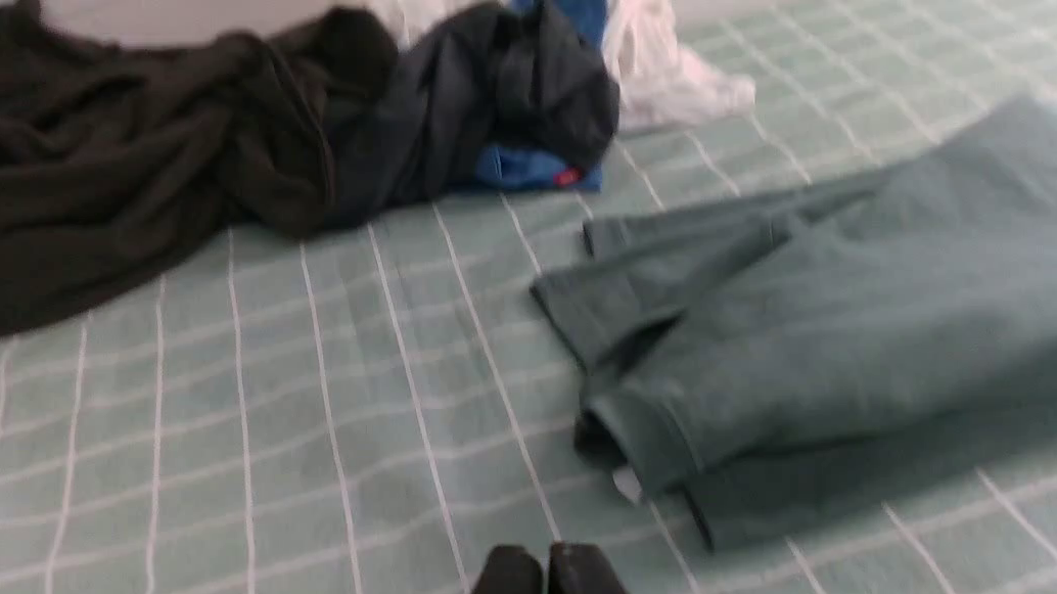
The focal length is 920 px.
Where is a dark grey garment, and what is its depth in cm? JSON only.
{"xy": [500, 80], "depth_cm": 61.2}
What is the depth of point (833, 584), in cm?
38.3
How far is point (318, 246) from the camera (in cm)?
61.4
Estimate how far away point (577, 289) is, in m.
0.540
